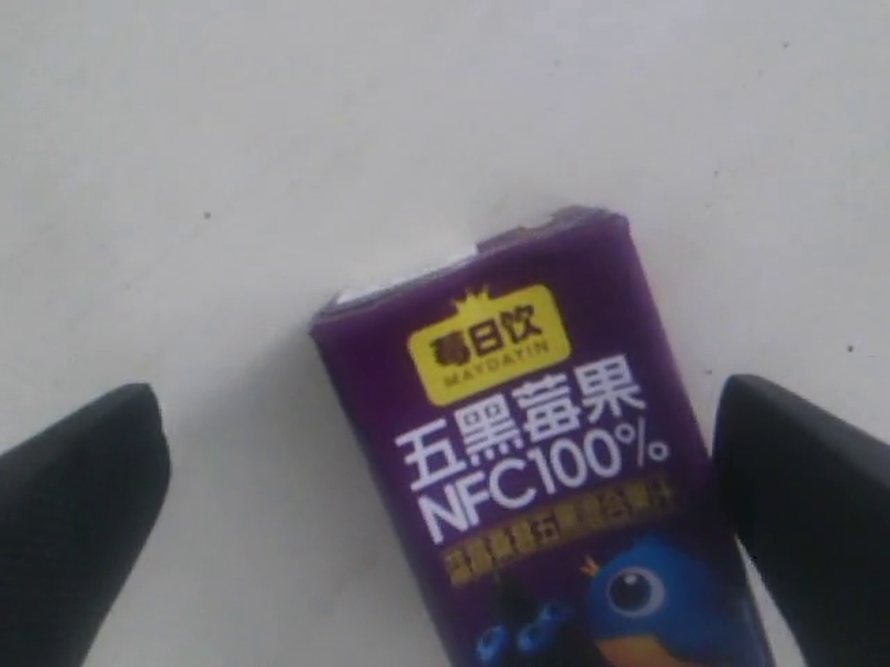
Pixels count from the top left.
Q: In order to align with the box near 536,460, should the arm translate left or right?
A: That's right.
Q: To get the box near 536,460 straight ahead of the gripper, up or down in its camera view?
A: The answer is up.
